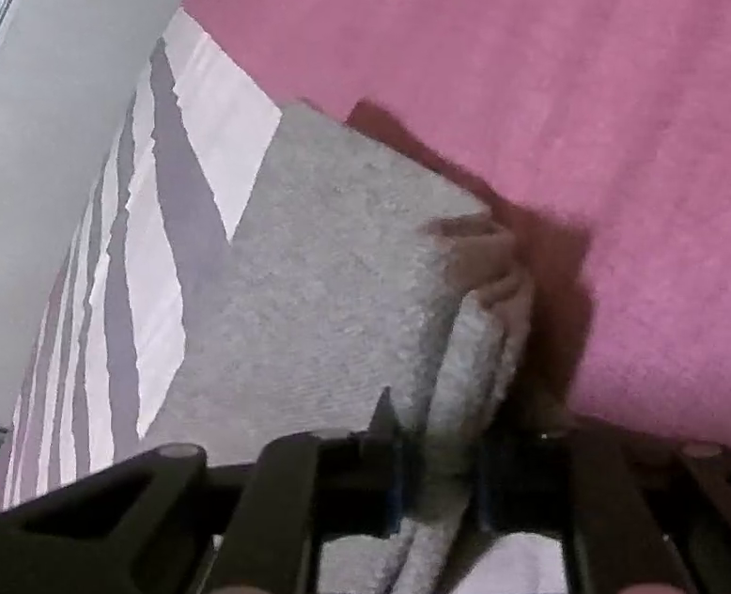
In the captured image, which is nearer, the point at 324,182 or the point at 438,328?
the point at 438,328

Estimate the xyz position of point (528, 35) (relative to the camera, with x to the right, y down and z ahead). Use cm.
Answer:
(4.3, -7.1, 17.5)

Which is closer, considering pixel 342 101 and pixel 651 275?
pixel 651 275

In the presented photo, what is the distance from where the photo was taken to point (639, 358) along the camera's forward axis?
11.9 centimetres

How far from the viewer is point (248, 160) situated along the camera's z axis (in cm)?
33.2

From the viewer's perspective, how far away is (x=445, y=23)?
0.708ft

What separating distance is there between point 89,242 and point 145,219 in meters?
0.394

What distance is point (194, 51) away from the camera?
0.627m

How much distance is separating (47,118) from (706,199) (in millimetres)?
1954

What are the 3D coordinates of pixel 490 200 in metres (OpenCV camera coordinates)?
(0.031, -0.024, 0.169)

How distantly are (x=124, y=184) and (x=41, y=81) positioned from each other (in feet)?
4.189

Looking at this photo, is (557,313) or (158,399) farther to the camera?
(158,399)

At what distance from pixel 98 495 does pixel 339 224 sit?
4.11 inches

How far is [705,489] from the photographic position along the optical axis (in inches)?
2.98

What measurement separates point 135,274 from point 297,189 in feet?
1.039

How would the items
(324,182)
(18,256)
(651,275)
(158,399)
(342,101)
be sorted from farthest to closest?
1. (18,256)
2. (158,399)
3. (342,101)
4. (324,182)
5. (651,275)

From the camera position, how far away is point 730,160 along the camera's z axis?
0.366 feet

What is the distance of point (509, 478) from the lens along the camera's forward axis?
99 mm

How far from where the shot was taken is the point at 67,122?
177.5 centimetres

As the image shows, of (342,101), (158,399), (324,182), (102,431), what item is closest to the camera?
(324,182)

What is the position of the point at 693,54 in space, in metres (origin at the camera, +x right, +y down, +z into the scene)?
(0.066, -0.049, 0.124)

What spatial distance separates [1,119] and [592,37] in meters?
1.943

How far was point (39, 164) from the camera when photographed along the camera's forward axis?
1791 millimetres
